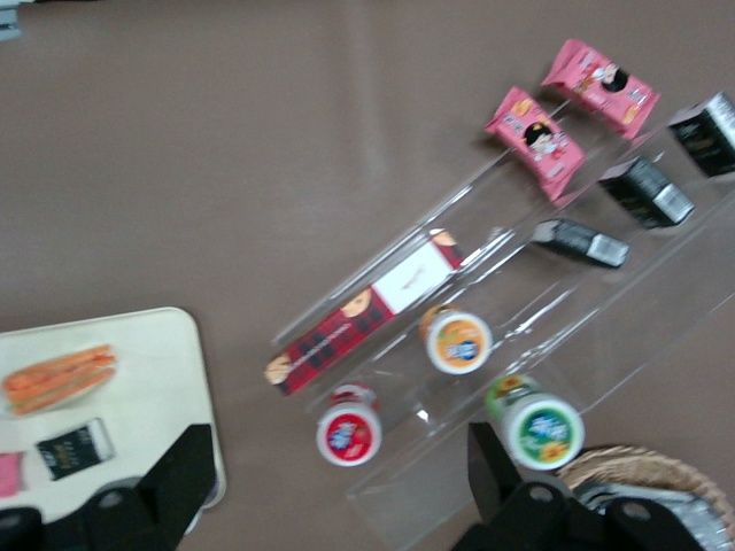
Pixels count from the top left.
Is the spot at pixel 195,110 less than 81 centimeters from the camera? Yes or no? yes
20 centimeters: is the sandwich near 60,377 farther than that from the camera? Yes or no? yes
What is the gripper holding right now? Nothing that can be seen.
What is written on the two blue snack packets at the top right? The two packets there are pink, not blue.
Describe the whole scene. A brown surface holds a clear plastic organizer with pink snack packets, small dark boxes, a red-and-black checked box and white-lidded containers. On the left, a white tray or board carries a sandwich-like item, a small dark packet and something pink. Black gripper parts show along the bottom edge, near a woven basket at the lower right.
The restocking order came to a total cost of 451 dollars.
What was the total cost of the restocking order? The restocking order cost 451 dollars in total.
Determine whether the tray near 155,367 is located at a distance greater than 30 centimeters from the camera. Yes or no? yes
